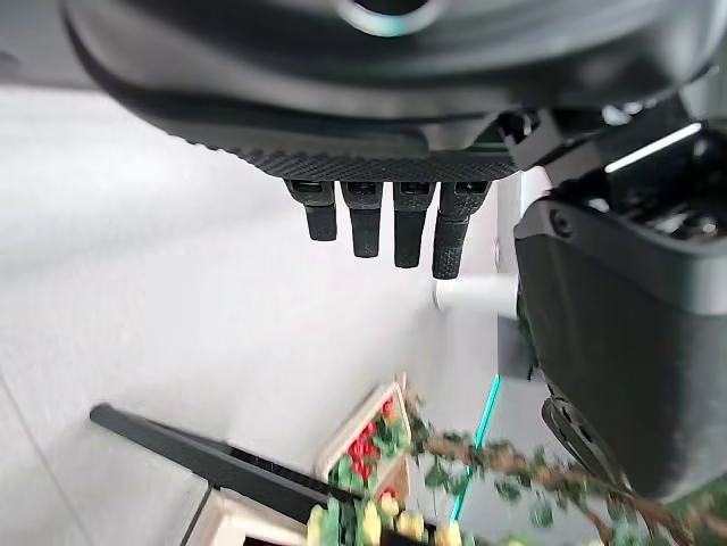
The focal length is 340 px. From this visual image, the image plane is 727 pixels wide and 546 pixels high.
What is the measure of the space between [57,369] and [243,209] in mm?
469

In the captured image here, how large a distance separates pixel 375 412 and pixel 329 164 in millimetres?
1357

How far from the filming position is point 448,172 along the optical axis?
8.8 centimetres

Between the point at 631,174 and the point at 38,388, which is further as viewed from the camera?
the point at 38,388

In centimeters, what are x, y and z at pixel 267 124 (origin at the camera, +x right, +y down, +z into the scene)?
(-1.8, -2.6, 5.6)

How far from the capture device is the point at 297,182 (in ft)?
0.395

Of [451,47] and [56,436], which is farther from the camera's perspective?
[56,436]

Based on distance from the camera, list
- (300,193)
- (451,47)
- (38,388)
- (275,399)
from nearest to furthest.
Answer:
(451,47) < (300,193) < (38,388) < (275,399)

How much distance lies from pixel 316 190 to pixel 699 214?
0.109 metres

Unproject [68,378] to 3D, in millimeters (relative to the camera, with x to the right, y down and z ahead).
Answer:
(-491, 149, 541)

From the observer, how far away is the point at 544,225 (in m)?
0.063

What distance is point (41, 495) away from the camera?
1.653 ft

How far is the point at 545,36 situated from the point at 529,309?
1.99 inches

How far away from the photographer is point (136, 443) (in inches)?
19.87

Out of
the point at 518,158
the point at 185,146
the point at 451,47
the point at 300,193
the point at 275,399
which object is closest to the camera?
the point at 451,47

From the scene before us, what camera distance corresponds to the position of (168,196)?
26.80 inches

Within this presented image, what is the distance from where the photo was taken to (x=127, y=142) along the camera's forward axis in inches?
24.17

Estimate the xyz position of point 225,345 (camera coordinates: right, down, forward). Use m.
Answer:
(-0.359, 0.143, 0.803)

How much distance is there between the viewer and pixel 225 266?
79.8cm

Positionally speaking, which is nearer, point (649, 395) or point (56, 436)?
point (649, 395)

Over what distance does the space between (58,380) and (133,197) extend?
325 mm

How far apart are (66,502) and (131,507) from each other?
0.374ft

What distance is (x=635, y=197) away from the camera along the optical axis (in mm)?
54
